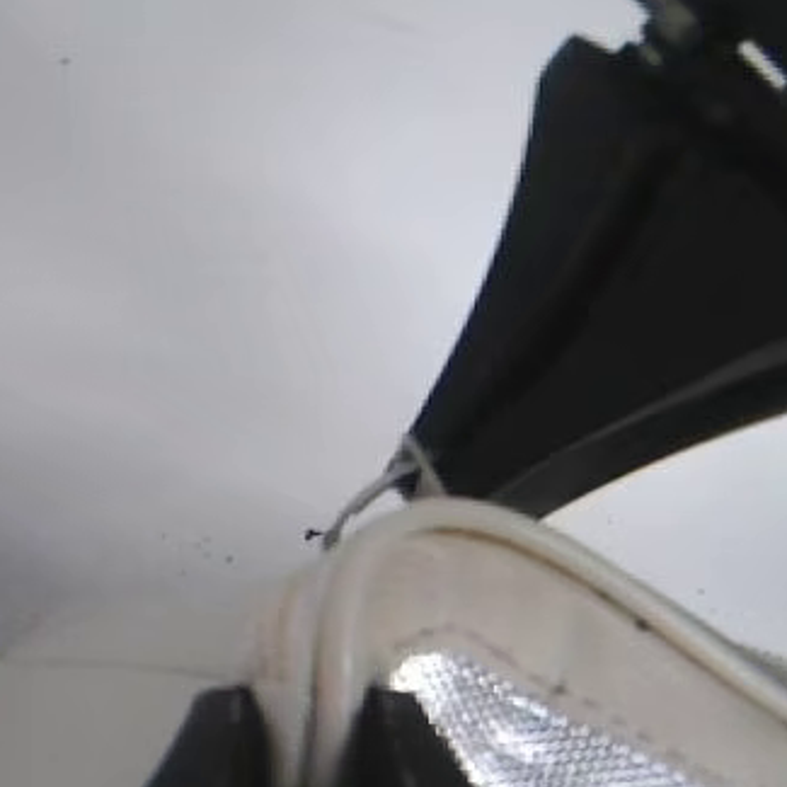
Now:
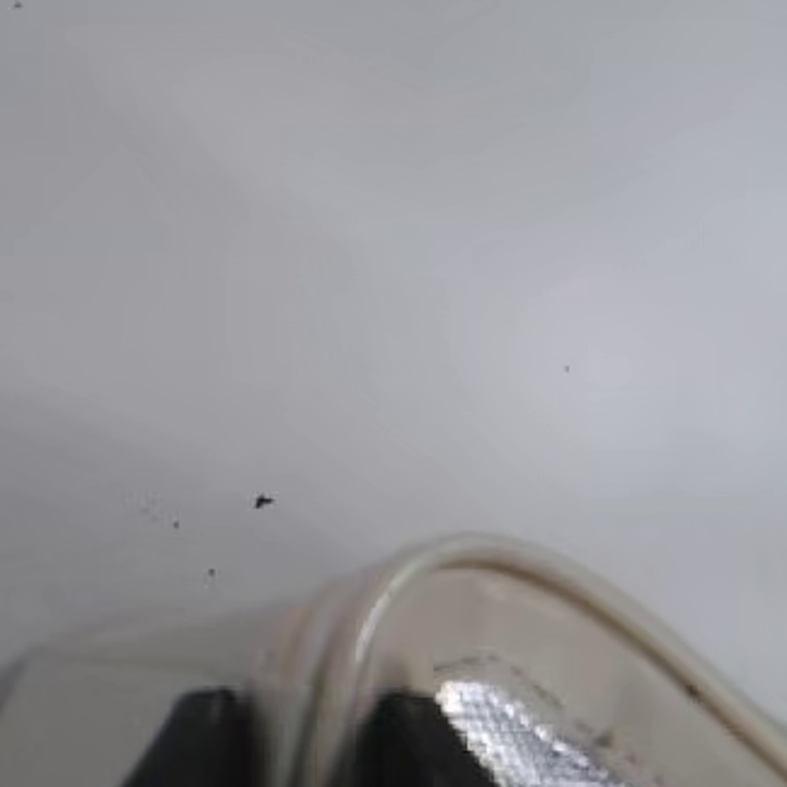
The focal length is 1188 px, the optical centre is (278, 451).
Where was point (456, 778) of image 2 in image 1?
on the gripper
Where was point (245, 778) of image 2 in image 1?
on the gripper
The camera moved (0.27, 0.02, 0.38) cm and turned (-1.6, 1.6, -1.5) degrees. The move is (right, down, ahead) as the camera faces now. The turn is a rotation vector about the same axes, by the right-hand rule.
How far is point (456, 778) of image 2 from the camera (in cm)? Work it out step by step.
In image 1: it moves with the camera, so can't triangulate
Estimated depth ≈ 9.7 cm
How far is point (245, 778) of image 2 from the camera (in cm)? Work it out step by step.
In image 1: it moves with the camera, so can't triangulate
Estimated depth ≈ 11.0 cm
